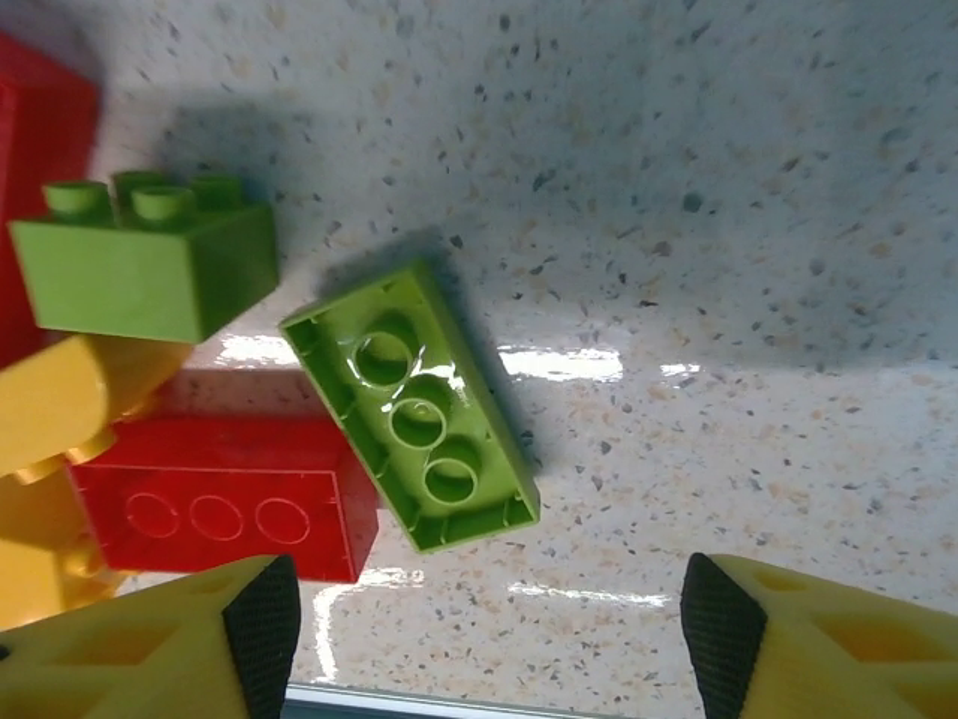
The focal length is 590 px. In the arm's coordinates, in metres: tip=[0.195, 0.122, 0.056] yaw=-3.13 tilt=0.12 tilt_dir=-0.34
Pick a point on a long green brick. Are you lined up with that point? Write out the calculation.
Long green brick: pixel (412, 405)
Spot straight below the gripper: (509, 450)
Offset right in the image ≈ -0.022 m
Offset up in the image ≈ 0.010 m
Image right, in the arm's axes = (cos(yaw), sin(yaw)) = (cos(-3.13), sin(-3.13)) = (-1.000, -0.012)
Image up, in the arm's axes = (-sin(yaw), cos(yaw)) = (0.012, -1.000)
Move = offset right × image right + offset up × image up = -0.022 × (-1.000, -0.012) + 0.010 × (0.012, -1.000) = (0.022, -0.010) m
New position = tip + move = (0.195, 0.122) + (0.022, -0.010) = (0.217, 0.112) m
Length of the move = √(0.022² + (-0.010)²) = 0.024 m
Lined up (within 0.02 m)? 0.024 ≥ 0.02, so no
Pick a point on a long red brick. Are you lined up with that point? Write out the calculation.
Long red brick: pixel (217, 517)
Spot straight below the gripper: (509, 450)
Offset right in the image ≈ -0.064 m
Offset up in the image ≈ -0.013 m
Image right, in the arm's axes = (cos(yaw), sin(yaw)) = (cos(-3.13), sin(-3.13)) = (-1.000, -0.012)
Image up, in the arm's axes = (-sin(yaw), cos(yaw)) = (0.012, -1.000)
Move = offset right × image right + offset up × image up = -0.064 × (-1.000, -0.012) + (-0.013) × (0.012, -1.000) = (0.064, 0.014) m
New position = tip + move = (0.195, 0.122) + (0.064, 0.014) = (0.259, 0.136) m
Length of the move = √(0.064² + 0.014²) = 0.066 m
Lined up (within 0.02 m)? 0.066 ≥ 0.02, so no
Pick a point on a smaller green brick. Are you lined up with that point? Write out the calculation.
Smaller green brick: pixel (150, 277)
Spot straight below the gripper: (509, 450)
Offset right in the image ≈ -0.058 m
Offset up in the image ≈ 0.045 m
Image right, in the arm's axes = (cos(yaw), sin(yaw)) = (cos(-3.13), sin(-3.13)) = (-1.000, -0.012)
Image up, in the arm's axes = (-sin(yaw), cos(yaw)) = (0.012, -1.000)
Move = offset right × image right + offset up × image up = -0.058 × (-1.000, -0.012) + 0.045 × (0.012, -1.000) = (0.059, -0.044) m
New position = tip + move = (0.195, 0.122) + (0.059, -0.044) = (0.254, 0.078) m
Length of the move = √(0.059² + (-0.044)²) = 0.074 m
Lined up (within 0.02 m)? 0.074 ≥ 0.02, so no
